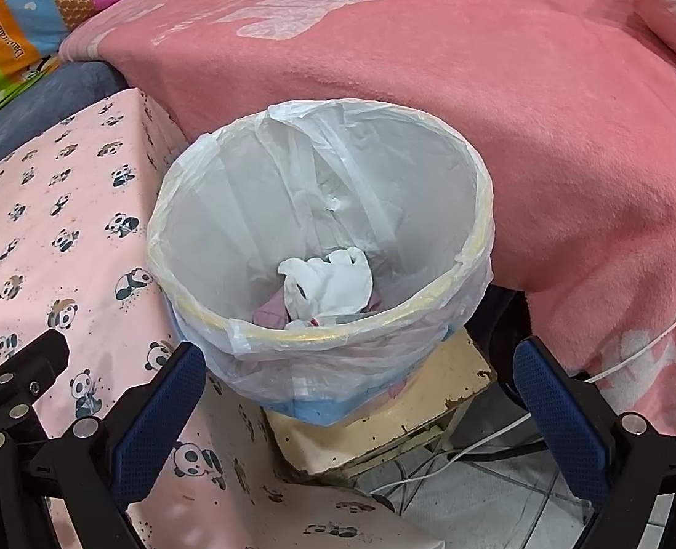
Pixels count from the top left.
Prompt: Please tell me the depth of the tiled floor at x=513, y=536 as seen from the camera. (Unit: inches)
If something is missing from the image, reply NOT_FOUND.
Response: 25.4 inches

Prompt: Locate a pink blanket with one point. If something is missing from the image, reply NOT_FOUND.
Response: x=482, y=74

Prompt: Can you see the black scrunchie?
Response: no

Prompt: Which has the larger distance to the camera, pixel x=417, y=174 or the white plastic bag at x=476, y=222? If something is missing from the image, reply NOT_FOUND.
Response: pixel x=417, y=174

